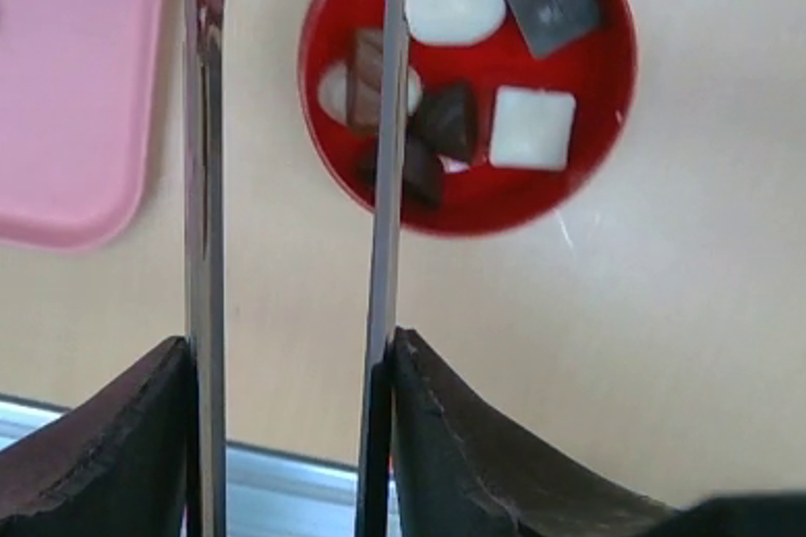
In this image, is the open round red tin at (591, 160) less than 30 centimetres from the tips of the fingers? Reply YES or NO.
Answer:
YES
